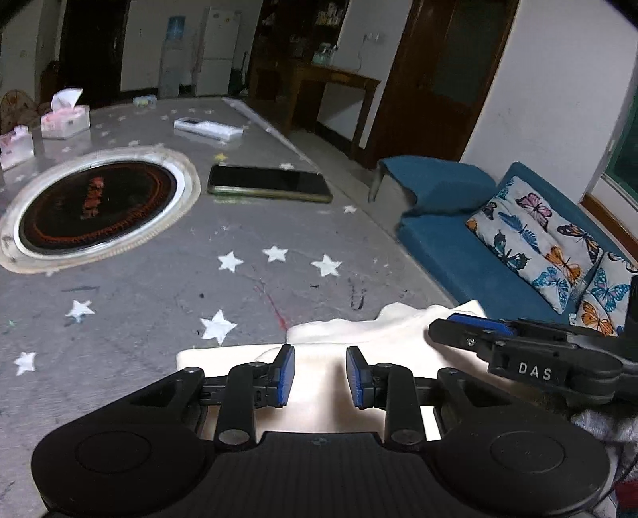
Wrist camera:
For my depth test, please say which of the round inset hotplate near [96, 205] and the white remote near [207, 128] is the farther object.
That would be the white remote.

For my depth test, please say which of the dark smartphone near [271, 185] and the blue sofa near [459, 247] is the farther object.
That would be the blue sofa.

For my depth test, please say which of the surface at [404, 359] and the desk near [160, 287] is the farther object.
That would be the desk near [160, 287].

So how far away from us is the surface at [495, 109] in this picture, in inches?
I'd say 51.3 inches.

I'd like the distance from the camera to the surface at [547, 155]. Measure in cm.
Somewhere near 112.9 centimetres.

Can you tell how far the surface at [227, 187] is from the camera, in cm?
Maybe 34.1 centimetres.

